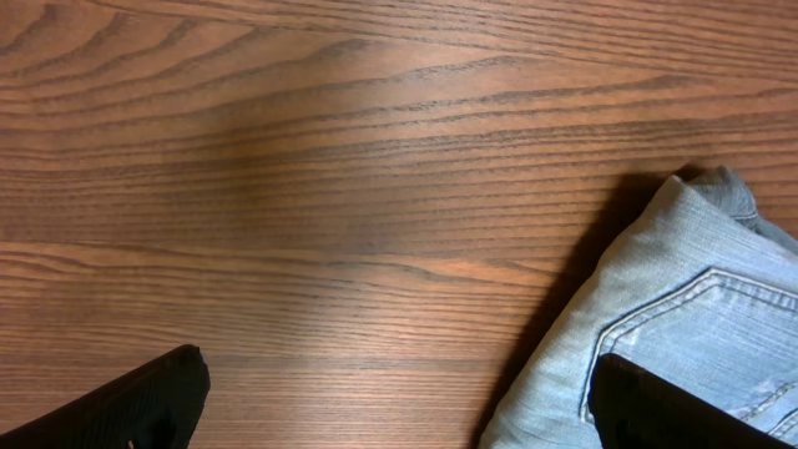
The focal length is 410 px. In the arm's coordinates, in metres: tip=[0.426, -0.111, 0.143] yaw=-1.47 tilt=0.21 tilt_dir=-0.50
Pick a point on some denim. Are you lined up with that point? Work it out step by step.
Denim: at (682, 304)
Going straight down, the gripper lands at: (368, 212)
Error right in the picture ≈ 0.178 m
Error up in the picture ≈ -0.047 m
Picture right, in the arm's axes = (cos(yaw), sin(yaw)) = (cos(-1.47), sin(-1.47)) = (0.101, -0.995)
Picture up, in the arm's axes = (-sin(yaw), cos(yaw)) = (0.995, 0.101)
Move = error right × picture right + error up × picture up = 0.178 × (0.101, -0.995) + (-0.047) × (0.995, 0.101) = (-0.029, -0.182) m
Target = tip + move = (0.426, -0.111) + (-0.029, -0.182) = (0.397, -0.293) m
Distance to move = √((-0.029)² + (-0.182)²) = 0.184 m
Lined up (within 0.02 m)? 0.184 ≥ 0.02, so no
